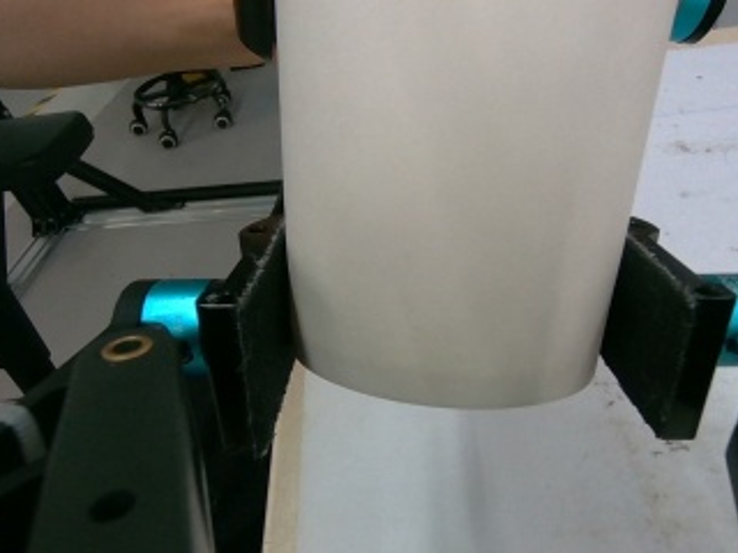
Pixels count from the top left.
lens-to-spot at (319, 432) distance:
237 mm
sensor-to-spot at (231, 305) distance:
78 mm
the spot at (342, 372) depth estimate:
89 mm
